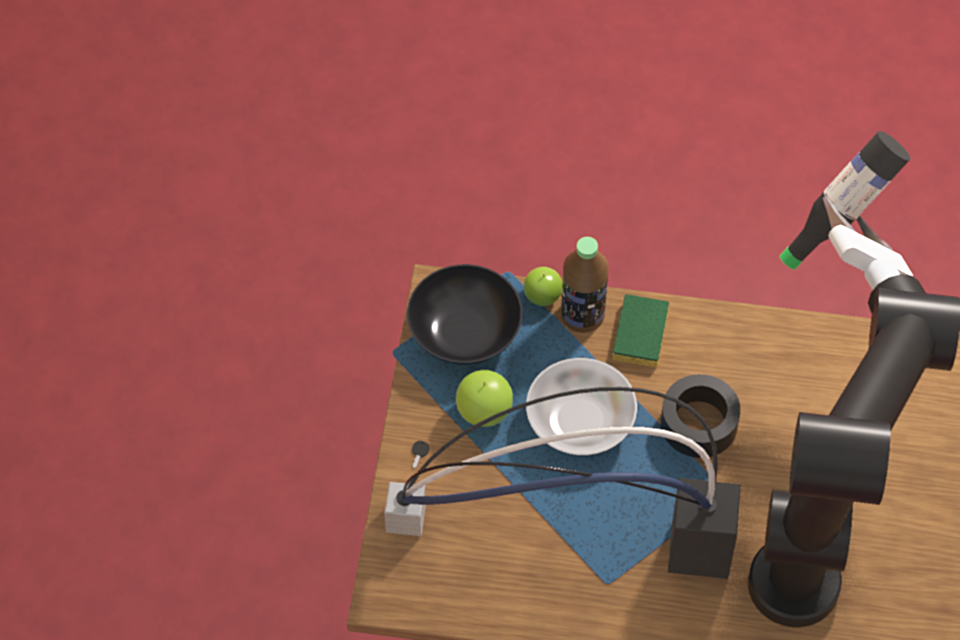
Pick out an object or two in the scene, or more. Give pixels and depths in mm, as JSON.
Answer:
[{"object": "sponge", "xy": [641, 330], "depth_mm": 3576}]

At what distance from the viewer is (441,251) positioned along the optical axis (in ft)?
14.903

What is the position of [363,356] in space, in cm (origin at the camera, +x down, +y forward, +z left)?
(6.8, 442.1, 21.7)

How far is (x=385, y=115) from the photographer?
185.47 inches

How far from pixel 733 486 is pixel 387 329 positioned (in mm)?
1282

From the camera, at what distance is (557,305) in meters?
3.628

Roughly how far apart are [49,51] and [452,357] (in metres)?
1.602

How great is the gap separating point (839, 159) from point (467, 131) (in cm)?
73.4

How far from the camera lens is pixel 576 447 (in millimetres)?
3486

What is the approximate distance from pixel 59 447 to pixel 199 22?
3.290 feet

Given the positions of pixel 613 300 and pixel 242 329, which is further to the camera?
pixel 242 329

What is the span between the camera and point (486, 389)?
3.460 metres

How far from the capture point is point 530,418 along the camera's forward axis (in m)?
3.472

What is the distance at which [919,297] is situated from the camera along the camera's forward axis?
313.3 centimetres

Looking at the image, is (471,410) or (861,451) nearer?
(861,451)

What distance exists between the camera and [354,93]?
474.0cm

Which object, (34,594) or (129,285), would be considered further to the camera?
(129,285)

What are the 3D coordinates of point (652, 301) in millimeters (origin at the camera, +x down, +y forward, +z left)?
(-28, 3603, -262)
